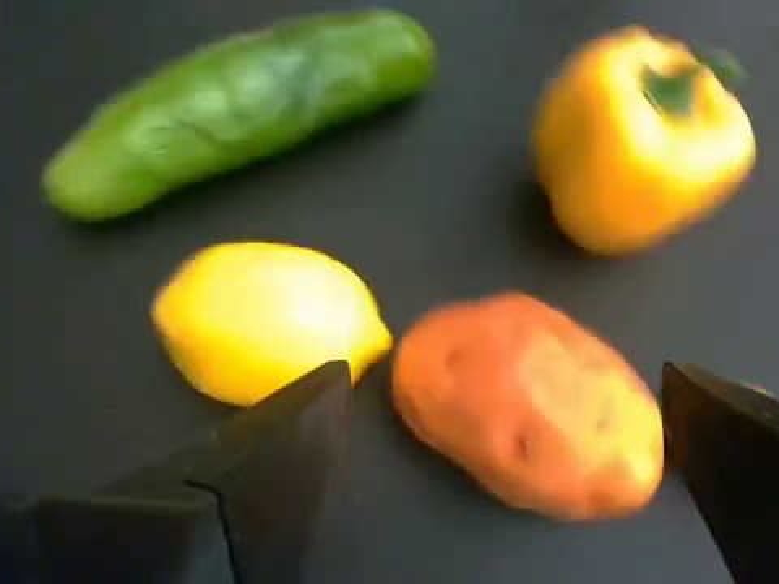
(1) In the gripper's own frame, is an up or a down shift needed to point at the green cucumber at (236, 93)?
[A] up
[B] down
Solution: A
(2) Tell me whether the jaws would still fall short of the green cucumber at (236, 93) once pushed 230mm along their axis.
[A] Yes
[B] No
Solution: B
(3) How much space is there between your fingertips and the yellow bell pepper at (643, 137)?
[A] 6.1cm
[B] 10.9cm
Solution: B
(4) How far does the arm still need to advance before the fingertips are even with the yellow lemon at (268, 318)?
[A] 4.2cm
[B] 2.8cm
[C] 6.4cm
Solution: A
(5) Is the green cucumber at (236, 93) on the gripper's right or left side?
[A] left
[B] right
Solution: A
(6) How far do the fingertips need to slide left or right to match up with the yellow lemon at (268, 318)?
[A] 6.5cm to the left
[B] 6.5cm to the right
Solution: A
